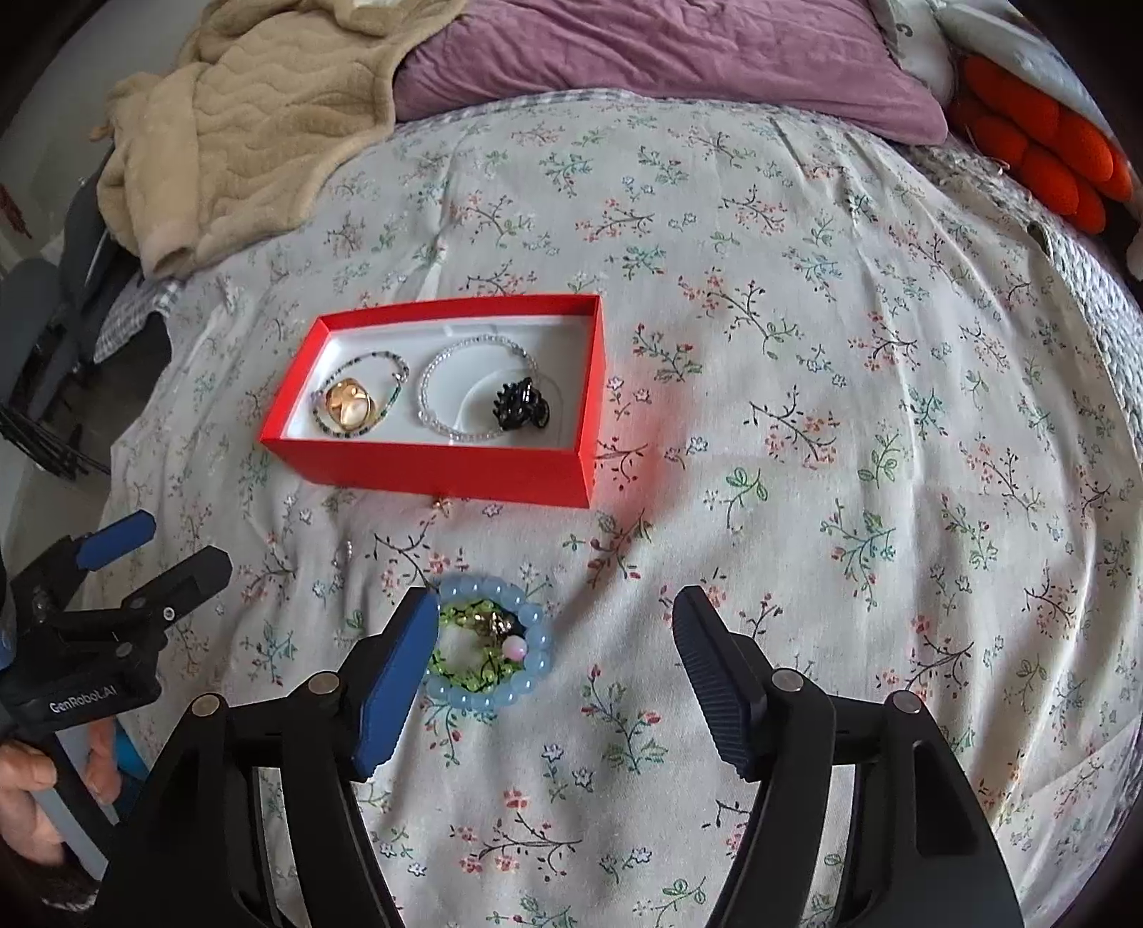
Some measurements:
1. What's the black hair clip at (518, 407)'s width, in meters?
0.024 meters.
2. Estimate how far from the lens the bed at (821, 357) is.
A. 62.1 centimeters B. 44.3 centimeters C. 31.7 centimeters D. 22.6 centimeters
D
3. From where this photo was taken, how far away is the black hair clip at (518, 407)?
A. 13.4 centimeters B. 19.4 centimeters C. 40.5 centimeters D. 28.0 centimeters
B
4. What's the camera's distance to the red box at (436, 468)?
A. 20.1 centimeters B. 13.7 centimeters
A
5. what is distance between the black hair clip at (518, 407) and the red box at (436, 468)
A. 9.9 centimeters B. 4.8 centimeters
B
